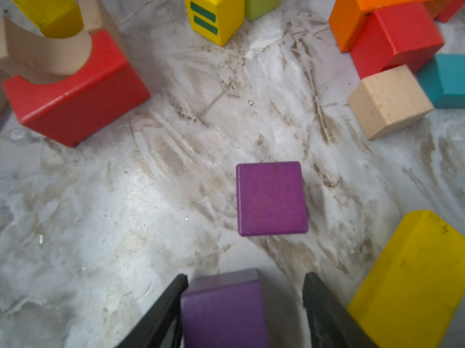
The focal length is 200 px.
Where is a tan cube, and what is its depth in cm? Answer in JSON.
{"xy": [391, 99], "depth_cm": 10.6}
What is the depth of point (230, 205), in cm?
11.1
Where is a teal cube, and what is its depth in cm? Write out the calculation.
Position in the image: (457, 79)
Edge pixels: (444, 54), (463, 108)
Apparent size = √((463 − 444)² + (108 − 54)²) = 57 px
Actual size ≈ 3.4 cm
Depth = focal length × actual size / apparent size = 200 × 3.4 / 57 = 11.9 cm
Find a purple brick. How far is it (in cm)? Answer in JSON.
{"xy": [225, 313], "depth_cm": 7.2}
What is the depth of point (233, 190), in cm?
11.3
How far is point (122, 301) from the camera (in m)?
0.098
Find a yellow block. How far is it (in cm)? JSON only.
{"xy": [415, 277], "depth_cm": 8.8}
